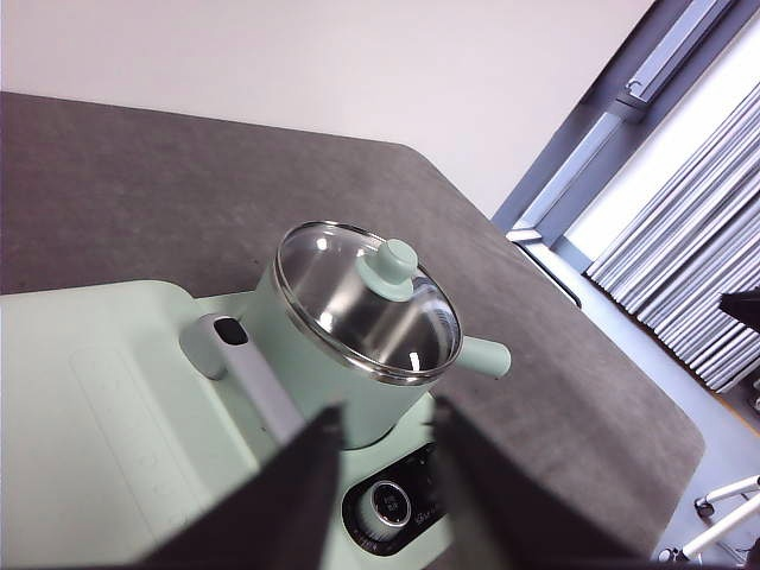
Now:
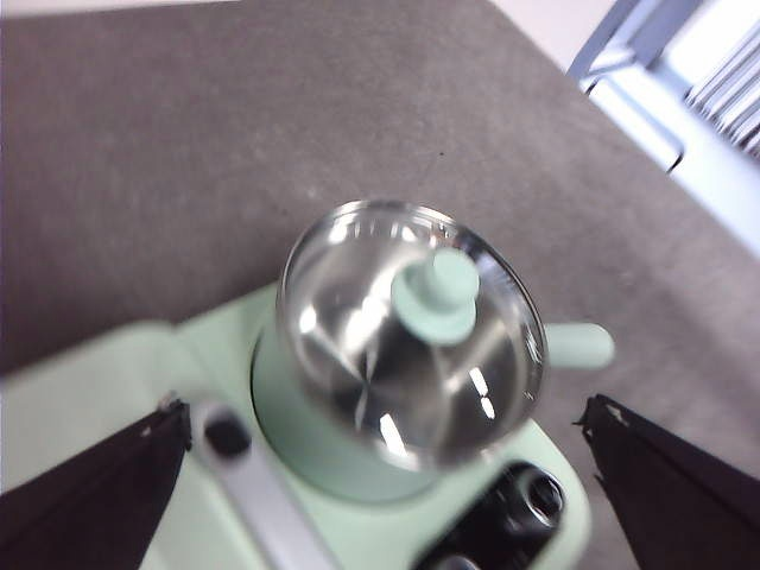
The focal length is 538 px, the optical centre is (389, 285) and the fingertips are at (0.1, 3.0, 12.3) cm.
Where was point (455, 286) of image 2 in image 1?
[402, 258]
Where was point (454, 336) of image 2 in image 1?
[398, 297]
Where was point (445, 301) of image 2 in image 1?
[395, 267]
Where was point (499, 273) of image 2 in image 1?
[429, 283]
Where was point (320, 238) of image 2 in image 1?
[302, 233]
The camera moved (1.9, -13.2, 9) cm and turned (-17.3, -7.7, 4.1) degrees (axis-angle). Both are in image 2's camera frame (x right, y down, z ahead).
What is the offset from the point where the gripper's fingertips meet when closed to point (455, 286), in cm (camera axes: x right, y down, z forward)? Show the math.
Match in image 1: (402, 258)
Lens distortion: small
With the camera's turn undone = (402, 258) rotated by (17.3, 7.7, -4.1) degrees = (470, 82)
Shift in y = 82 - 286 = -204 px
Pixels from centre = 82 - 285 = -203 px
Depth = (focal length · move down - pixels from centre · move ahead) / shift = (538 · (-13.2) - (-203) · 9) / (-204) = (-7101.6 - (-1827)) / (-204) = -5274.6 / (-204) = 25.9 cm
Right of the camera = (x - centre x) · depth / focal length = (455 - 389) · 25.9 / 538 = 3.2 cm
Down from the camera = (y - centre y) · depth / focal length = (286 - 285) · 25.9 / 538 = 0.0 cm
Offset = (right, down, depth) - fingertips = (3.2, 0.0, 25.9) - (0.1, 3.0, 12.3) = (3.1, -3.0, 13.6) cm
Is that point where the fingertips would close? no
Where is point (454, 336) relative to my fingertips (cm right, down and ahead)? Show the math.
Match in image 1: (398, 297)
Lens distortion: small
With the camera's turn undone = (398, 297) rotated by (17.3, 7.7, -4.1) degrees = (468, 126)
Shift in y = 126 - 336 = -210 px
Pixels from centre = 126 - 285 = -159 px
Depth = (focal length · move down - pixels from centre · move ahead) / shift = (538 · (-13.2) - (-159) · 9) / (-210) = (-7101.6 - (-1431)) / (-210) = -5670.6 / (-210) = 27.0 cm
Right of the camera = (x - centre x) · depth / focal length = (454 - 389) · 27.0 / 538 = 3.3 cm
Down from the camera = (y - centre y) · depth / focal length = (336 - 285) · 27.0 / 538 = 2.6 cm
Offset = (right, down, depth) - fingertips = (3.3, 2.6, 27.0) - (0.1, 3.0, 12.3) = (3.2, -0.4, 14.7) cm
Is that point where the fingertips would close? no
